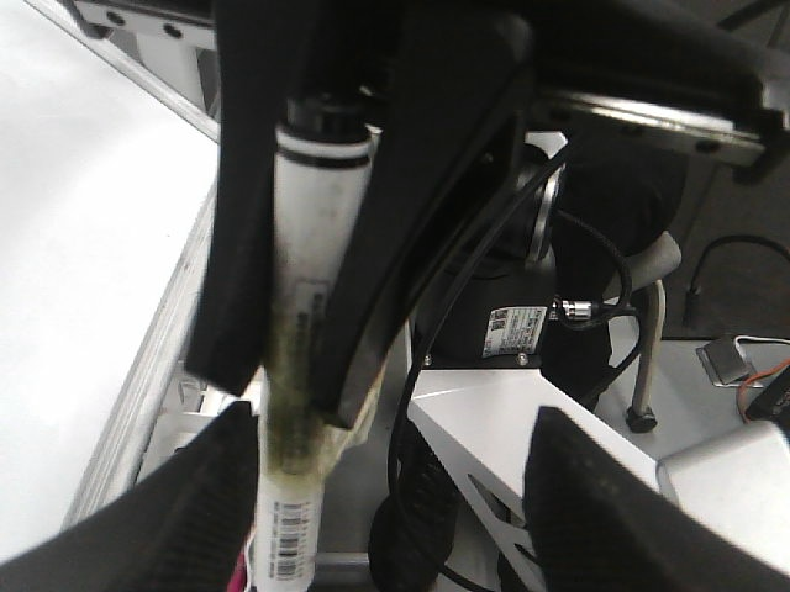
> Give the lateral move that would center the gripper on the marker @ (x=303, y=307).
1.7cm left
> How far forward is the marker @ (x=303, y=307), measured from the fingertips along where the gripper points?
0.9cm
